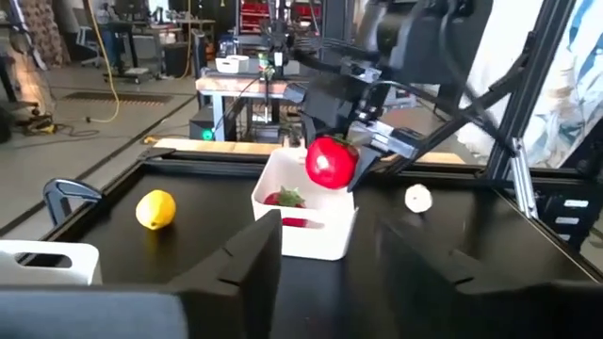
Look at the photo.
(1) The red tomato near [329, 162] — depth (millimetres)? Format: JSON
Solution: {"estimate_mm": 348}
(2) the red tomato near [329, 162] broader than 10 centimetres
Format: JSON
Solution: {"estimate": false}
